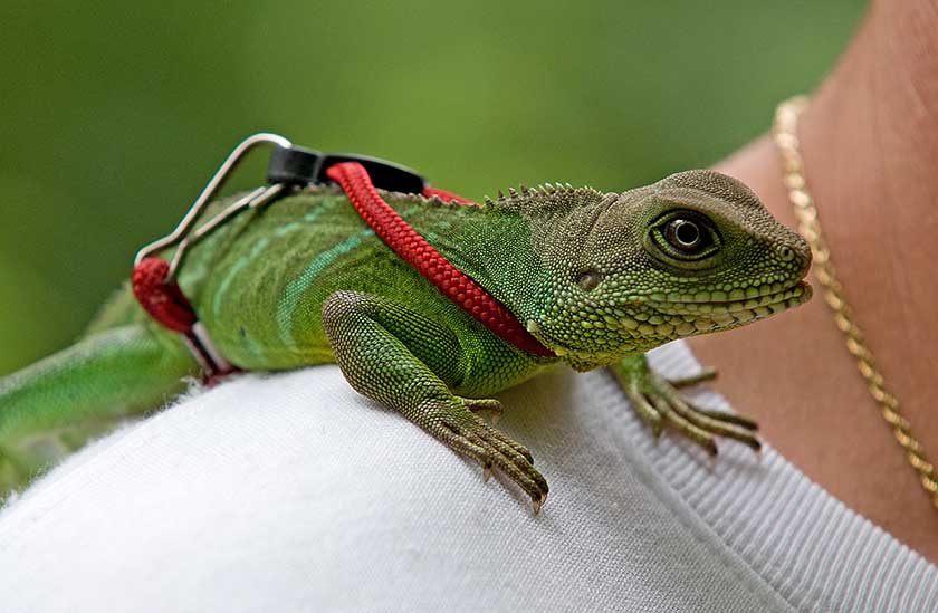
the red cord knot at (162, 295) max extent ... 1.5 cm
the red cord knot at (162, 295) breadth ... 0.7 cm
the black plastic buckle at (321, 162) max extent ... 2.6 cm
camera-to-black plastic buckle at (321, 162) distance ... 22.0 cm
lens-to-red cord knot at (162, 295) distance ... 22.9 cm
